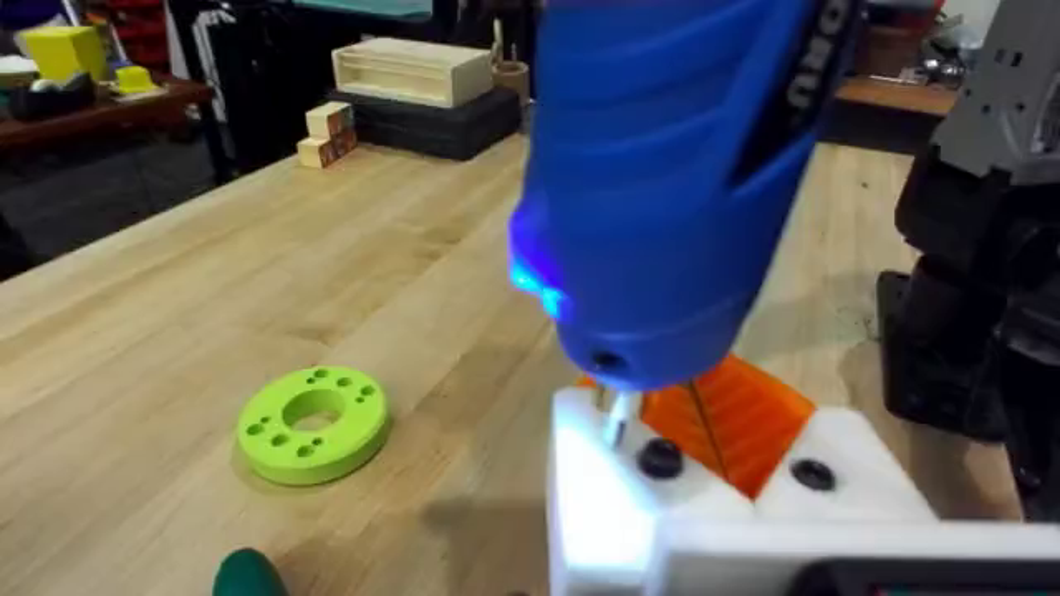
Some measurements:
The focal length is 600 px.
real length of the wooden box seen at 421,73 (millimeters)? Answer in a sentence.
The longest visible dimension of the wooden box seen at 421,73 is 217 mm.
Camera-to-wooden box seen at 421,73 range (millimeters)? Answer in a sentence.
In camera coordinates, the wooden box seen at 421,73 has a depth of 770 mm.
